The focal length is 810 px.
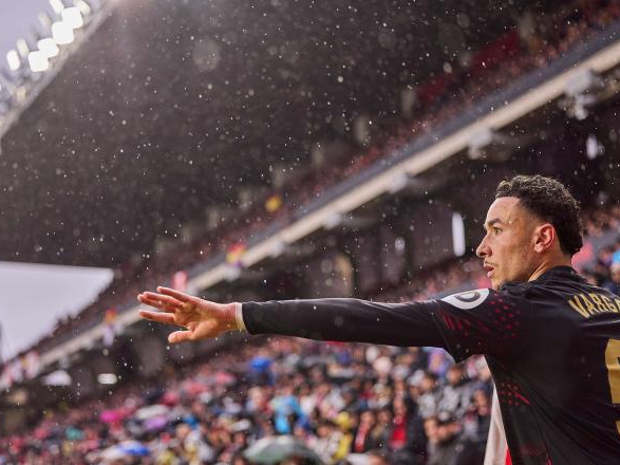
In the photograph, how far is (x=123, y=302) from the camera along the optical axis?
99.9 feet

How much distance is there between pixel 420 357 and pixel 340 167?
10688mm

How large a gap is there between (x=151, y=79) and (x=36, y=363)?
70.7 feet

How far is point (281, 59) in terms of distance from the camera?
1945cm

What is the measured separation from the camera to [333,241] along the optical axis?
23725 millimetres

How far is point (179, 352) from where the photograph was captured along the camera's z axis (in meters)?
33.1

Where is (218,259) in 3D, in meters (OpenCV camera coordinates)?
(-2.83, 0.83, 25.02)

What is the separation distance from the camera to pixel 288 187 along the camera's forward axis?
23.8 metres

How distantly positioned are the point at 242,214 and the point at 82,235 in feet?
27.1

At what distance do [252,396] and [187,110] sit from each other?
10506 millimetres

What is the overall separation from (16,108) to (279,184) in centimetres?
797

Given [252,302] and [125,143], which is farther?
[125,143]

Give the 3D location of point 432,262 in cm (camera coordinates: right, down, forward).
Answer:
(306, 75, 2035)

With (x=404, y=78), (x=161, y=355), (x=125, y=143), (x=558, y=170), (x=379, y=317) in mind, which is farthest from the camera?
(x=161, y=355)

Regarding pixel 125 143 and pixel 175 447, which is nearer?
pixel 175 447

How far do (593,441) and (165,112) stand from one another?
68.2ft

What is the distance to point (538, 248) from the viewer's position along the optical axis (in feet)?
7.52

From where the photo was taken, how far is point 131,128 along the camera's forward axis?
22943 mm

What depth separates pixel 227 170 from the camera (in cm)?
2596

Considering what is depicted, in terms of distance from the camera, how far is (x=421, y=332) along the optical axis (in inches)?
81.9

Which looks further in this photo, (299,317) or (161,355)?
(161,355)

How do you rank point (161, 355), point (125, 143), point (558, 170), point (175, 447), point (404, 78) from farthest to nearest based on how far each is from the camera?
1. point (161, 355)
2. point (125, 143)
3. point (404, 78)
4. point (558, 170)
5. point (175, 447)

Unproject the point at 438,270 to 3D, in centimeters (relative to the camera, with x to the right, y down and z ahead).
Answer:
(284, 83, 1795)
